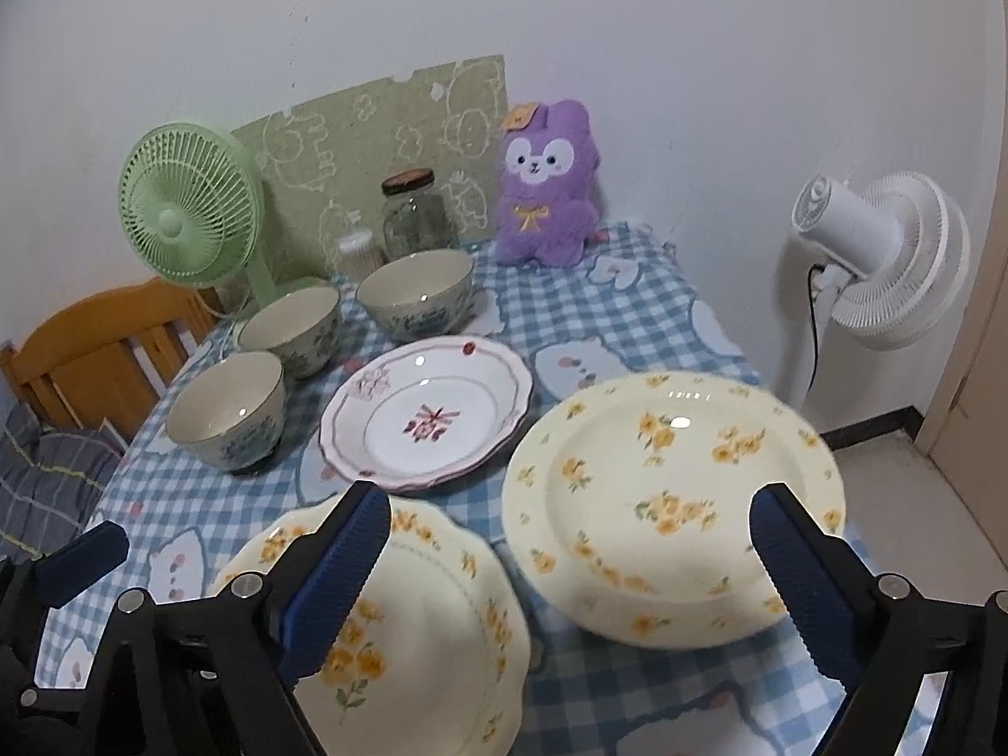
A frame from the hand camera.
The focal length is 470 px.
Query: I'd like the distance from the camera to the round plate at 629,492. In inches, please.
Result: The depth is 11.5 inches.
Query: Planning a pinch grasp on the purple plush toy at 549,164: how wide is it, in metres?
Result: Around 0.114 metres across.
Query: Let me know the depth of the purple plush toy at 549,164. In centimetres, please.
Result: I'd say 54.3 centimetres.
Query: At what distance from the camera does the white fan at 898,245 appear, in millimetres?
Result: Close to 535 millimetres.
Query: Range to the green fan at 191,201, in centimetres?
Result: It's roughly 36.0 centimetres from the lens.
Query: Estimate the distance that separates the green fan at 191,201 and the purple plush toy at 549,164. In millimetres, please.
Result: Roughly 430 millimetres in a straight line.
